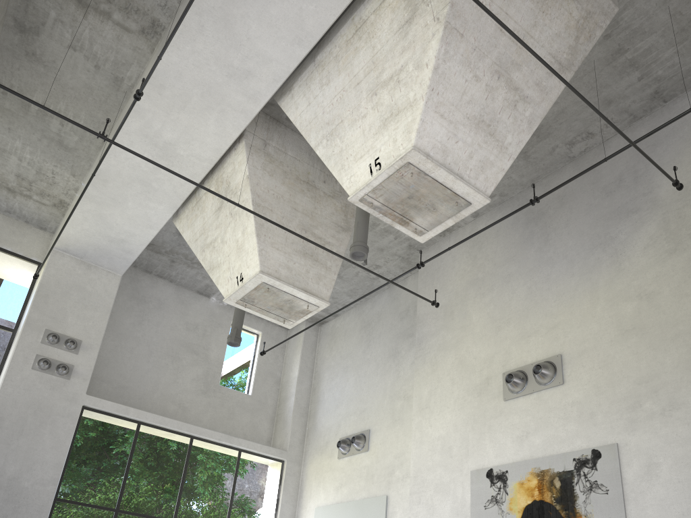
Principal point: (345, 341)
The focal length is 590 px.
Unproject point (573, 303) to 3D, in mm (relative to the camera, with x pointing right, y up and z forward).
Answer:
(3267, 549, 8502)

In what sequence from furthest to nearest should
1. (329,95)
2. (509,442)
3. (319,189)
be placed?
(319,189)
(509,442)
(329,95)

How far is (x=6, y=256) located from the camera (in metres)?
25.7

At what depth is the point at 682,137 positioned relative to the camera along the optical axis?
7965 mm

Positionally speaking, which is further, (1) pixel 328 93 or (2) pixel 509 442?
(2) pixel 509 442

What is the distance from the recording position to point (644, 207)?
8.08 m

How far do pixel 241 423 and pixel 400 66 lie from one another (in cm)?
966

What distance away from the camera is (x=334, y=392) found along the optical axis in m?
13.7

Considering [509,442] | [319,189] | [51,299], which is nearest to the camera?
[509,442]

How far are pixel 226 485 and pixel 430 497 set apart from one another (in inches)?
1203

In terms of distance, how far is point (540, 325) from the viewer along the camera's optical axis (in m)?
8.84

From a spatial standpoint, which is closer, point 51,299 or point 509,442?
point 509,442

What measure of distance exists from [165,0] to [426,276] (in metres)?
6.38

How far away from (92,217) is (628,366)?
30.0ft

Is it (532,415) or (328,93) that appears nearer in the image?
(328,93)

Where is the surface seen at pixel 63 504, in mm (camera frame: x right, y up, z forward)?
(-12107, -6981, 25410)

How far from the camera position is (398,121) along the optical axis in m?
6.25

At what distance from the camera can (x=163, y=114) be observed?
27.5ft

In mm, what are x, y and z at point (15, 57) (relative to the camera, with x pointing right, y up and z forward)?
(-4823, 4154, 8673)

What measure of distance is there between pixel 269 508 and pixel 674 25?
30140mm

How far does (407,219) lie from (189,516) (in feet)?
87.1

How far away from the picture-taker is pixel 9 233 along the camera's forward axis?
39.8 feet

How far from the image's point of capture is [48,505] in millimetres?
10344
